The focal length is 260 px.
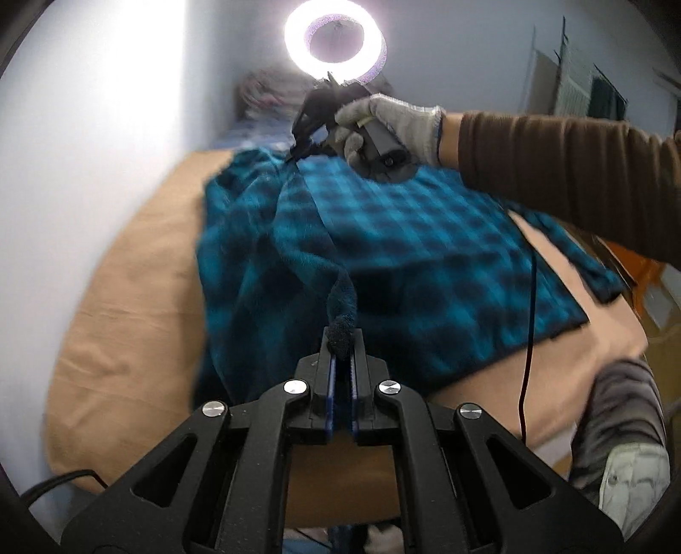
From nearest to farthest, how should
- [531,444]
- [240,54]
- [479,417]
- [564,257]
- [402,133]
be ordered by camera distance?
[479,417] < [531,444] < [402,133] < [564,257] < [240,54]

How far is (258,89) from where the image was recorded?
3.098 ft

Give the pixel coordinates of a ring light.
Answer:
(336,41)

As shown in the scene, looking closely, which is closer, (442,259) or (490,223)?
(442,259)

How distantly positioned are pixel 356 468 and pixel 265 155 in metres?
0.500

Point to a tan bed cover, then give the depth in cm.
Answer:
(127,298), 22.0 cm

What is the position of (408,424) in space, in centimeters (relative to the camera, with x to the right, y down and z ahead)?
(1.8, 4.1, 6.0)

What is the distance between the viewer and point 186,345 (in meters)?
0.198

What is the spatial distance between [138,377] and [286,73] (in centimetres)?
124.2

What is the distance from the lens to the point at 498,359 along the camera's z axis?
20.9 cm

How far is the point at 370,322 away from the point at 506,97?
235.8cm

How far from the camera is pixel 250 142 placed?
29.02 inches

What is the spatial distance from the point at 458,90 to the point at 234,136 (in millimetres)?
1654

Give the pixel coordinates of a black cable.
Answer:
(530, 323)

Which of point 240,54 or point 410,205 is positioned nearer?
point 410,205

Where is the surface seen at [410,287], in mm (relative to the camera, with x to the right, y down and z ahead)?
(70, 18, 257)

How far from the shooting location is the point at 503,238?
0.348 meters

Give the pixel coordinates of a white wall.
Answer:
(85, 149)

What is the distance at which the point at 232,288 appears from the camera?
8.66 inches

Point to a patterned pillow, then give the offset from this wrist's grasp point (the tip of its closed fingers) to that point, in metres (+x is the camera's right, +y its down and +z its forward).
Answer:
(264,91), offset (-0.351, -0.851, 0.831)

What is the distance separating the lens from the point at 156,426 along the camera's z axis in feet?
0.447

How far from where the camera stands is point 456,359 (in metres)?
0.201
